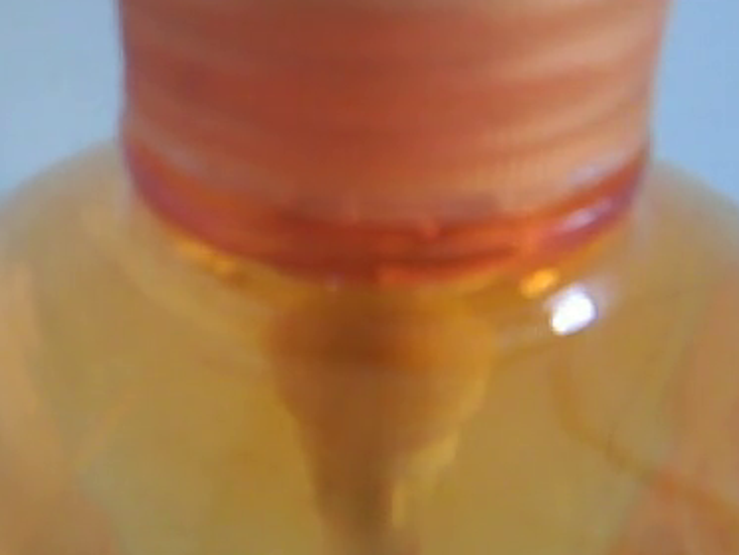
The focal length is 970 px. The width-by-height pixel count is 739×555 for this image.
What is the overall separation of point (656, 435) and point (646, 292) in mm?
82

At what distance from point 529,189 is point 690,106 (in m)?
0.075

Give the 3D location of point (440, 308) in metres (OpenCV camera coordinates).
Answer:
(0.029, 0.013, 0.401)

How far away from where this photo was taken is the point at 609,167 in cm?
43.8

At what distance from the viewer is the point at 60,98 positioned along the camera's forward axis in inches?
17.13

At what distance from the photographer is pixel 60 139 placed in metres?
0.449

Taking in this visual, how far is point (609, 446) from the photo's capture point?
33.9cm

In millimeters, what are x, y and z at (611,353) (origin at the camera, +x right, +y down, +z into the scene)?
(93, 30, 378)

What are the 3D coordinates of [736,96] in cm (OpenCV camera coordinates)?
(15.1, -7.5, 41.1)

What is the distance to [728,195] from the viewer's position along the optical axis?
0.441 meters

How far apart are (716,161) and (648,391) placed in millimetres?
125

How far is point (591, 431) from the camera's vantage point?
34.5cm

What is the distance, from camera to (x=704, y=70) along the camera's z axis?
0.405m

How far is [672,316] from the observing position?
39.4 centimetres

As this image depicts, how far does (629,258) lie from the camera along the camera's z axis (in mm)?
424
